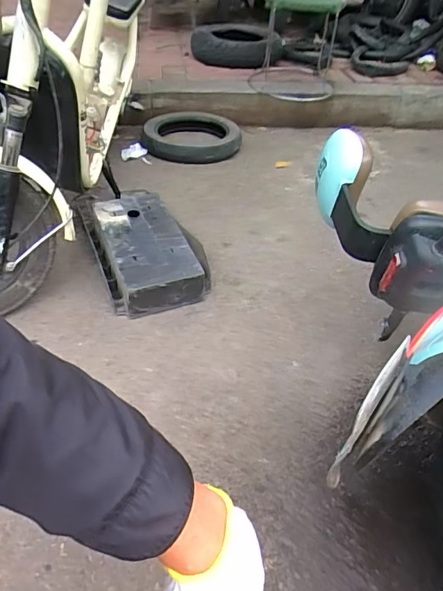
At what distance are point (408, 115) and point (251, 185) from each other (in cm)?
84.9

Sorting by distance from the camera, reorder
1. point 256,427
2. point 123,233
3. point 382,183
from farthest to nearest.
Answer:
point 382,183
point 123,233
point 256,427

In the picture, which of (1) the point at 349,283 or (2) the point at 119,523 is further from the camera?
(1) the point at 349,283

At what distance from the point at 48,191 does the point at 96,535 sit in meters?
0.705

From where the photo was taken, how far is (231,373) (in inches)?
32.62

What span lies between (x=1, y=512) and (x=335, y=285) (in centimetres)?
77.7

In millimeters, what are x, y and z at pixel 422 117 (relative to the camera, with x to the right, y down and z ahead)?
(804, -712, 1815)

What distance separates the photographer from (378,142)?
66.77 inches

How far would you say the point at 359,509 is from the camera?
64.7 centimetres

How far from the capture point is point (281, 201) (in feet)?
4.424

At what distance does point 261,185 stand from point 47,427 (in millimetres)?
1231

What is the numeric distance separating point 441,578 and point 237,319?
538 mm

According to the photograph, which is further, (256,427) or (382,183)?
(382,183)

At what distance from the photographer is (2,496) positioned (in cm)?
25.7

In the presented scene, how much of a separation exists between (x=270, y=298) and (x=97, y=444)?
2.505 ft

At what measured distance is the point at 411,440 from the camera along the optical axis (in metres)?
0.738

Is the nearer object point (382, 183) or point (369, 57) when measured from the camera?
point (382, 183)

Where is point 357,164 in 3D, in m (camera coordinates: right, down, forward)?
(0.209, -0.202, 0.700)

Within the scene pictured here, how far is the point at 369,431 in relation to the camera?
1.570 feet

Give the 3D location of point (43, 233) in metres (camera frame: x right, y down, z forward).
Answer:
(-0.338, -0.116, 0.860)

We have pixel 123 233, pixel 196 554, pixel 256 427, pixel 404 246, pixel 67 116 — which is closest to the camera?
pixel 196 554

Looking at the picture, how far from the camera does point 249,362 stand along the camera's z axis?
2.813 feet

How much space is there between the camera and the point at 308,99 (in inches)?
65.74
